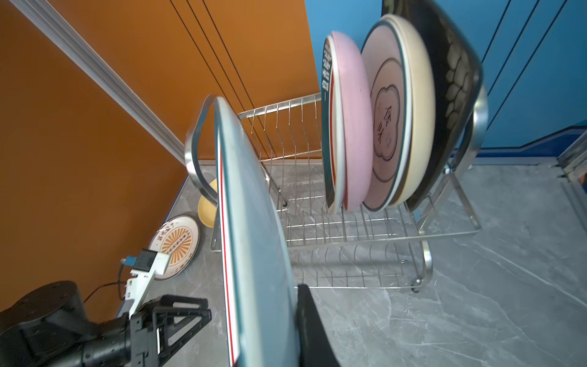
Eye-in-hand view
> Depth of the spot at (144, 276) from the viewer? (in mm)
About 325 millimeters from the camera.
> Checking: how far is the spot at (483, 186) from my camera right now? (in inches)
Depth: 20.4 inches.
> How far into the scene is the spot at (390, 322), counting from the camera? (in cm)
It's roughly 43.2 centimeters from the lens.
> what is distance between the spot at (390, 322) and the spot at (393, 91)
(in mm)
~439 millimeters
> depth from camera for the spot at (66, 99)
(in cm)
The spot at (66, 99) sits about 54.5 centimeters away.
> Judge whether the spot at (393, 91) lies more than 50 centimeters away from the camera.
No.
